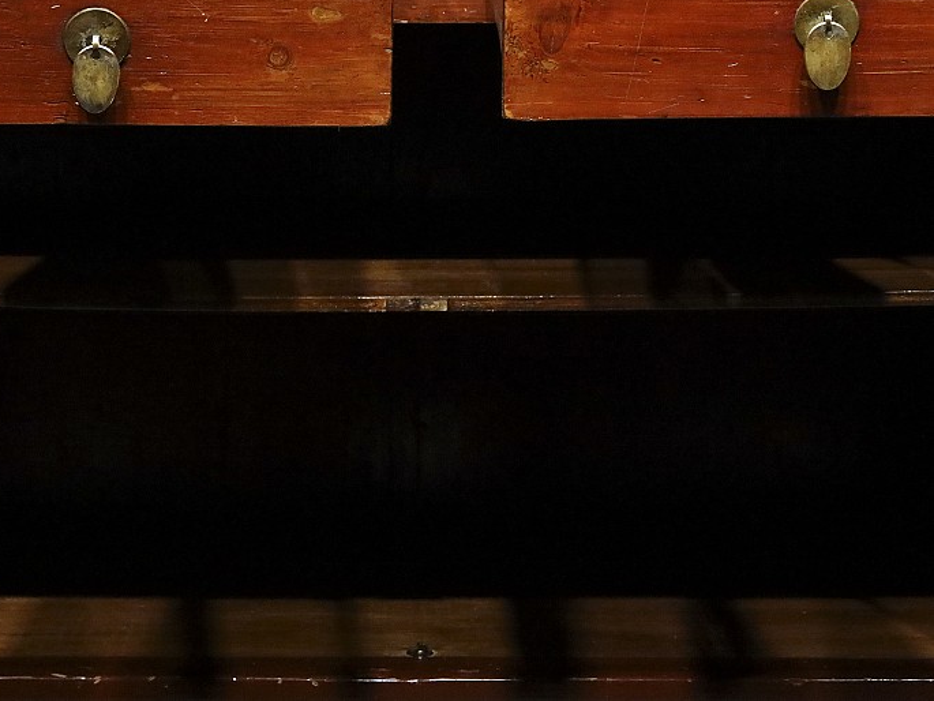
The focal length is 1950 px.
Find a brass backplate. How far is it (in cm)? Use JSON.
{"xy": [96, 27], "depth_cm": 141.9}
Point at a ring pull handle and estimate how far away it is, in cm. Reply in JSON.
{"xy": [96, 56], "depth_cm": 141.3}
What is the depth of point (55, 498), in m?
2.07
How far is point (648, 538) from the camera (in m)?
2.00
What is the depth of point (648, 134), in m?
2.07
